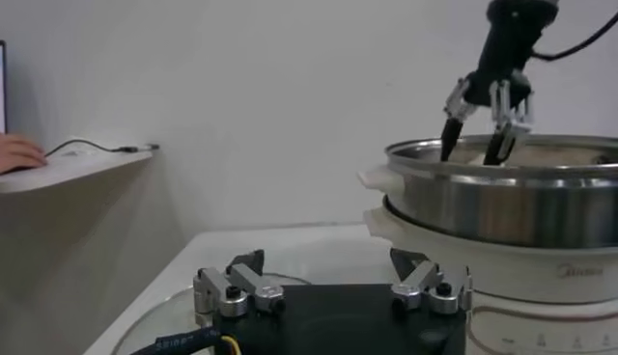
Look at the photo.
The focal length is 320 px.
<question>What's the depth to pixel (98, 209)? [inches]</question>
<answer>30.7 inches</answer>
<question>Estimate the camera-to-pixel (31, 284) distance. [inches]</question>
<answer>32.5 inches</answer>
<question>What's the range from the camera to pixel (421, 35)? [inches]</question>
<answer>26.9 inches</answer>
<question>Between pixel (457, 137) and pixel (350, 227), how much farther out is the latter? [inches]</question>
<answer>12.9 inches</answer>
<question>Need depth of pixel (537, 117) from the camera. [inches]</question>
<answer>28.2 inches</answer>
